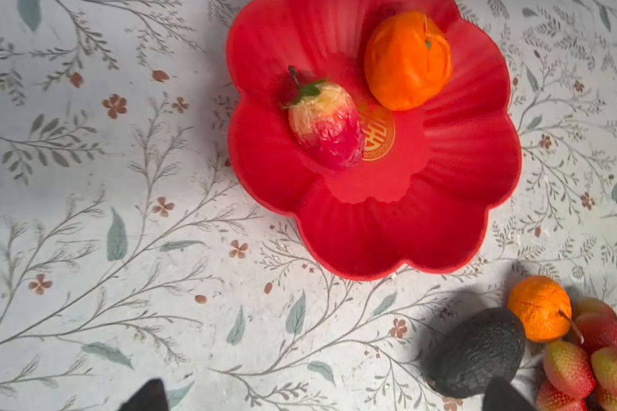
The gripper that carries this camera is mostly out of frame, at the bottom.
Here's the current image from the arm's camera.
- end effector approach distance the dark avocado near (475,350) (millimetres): 140
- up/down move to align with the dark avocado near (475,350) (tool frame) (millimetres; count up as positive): -147
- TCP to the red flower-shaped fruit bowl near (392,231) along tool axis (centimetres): 20
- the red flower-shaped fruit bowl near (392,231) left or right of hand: right
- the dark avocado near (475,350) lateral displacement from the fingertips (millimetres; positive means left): -117
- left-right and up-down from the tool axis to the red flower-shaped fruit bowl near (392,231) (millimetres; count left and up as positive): -59, -84
